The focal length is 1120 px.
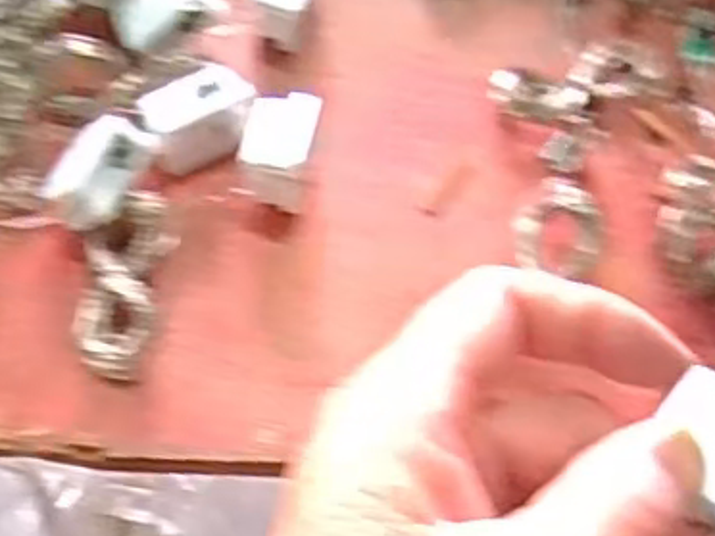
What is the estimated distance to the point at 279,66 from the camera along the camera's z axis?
1.051 feet

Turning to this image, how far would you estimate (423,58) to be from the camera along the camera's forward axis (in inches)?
12.85

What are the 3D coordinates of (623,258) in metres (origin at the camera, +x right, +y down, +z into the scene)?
(0.070, -0.003, 0.300)

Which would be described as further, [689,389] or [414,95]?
[414,95]

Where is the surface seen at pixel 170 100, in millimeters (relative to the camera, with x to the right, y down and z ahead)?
(-49, -44, 290)

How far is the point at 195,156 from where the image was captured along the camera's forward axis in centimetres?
29.9

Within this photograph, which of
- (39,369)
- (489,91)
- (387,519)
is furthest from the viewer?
(489,91)

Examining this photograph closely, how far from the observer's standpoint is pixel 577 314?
0.231 m

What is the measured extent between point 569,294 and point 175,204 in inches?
4.42

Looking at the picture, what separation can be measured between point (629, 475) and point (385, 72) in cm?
15.7

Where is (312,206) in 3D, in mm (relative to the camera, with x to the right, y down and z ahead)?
(-12, -17, 298)

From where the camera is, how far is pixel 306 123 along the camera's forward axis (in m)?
0.288

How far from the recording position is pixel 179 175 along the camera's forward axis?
29.8 centimetres

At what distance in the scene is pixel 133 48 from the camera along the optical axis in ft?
1.000

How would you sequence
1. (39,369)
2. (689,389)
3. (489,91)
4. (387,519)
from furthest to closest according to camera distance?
(489,91), (39,369), (689,389), (387,519)

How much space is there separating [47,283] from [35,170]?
3.2 cm

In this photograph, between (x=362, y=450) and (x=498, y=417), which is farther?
(x=498, y=417)

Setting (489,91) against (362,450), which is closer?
(362,450)

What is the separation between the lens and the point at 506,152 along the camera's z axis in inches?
12.24

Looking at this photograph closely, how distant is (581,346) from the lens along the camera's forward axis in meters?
0.232

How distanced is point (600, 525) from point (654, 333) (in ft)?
0.176

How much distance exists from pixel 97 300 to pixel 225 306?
0.106ft
